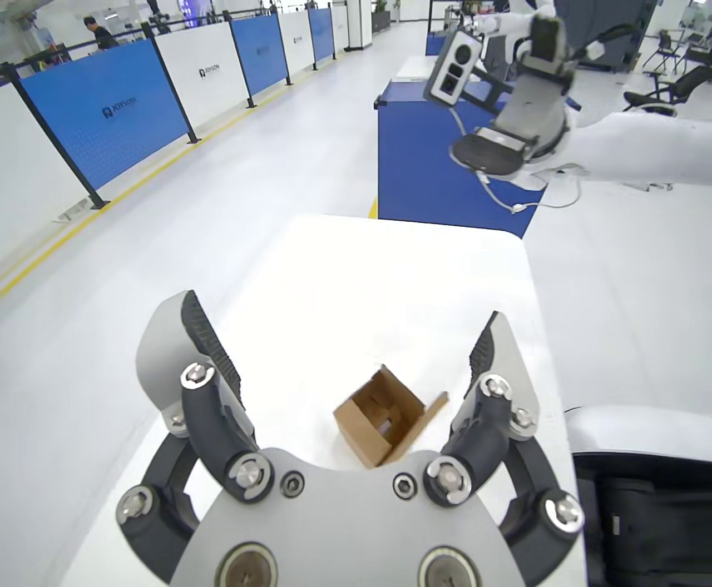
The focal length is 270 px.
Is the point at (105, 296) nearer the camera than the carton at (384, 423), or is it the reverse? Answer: carton at (384, 423)
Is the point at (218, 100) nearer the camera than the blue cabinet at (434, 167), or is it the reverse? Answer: blue cabinet at (434, 167)
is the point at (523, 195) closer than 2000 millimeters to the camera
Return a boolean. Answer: True
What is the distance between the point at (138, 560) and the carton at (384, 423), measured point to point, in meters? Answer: 0.350
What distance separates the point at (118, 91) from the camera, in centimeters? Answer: 221.3
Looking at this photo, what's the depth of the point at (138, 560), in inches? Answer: 11.4
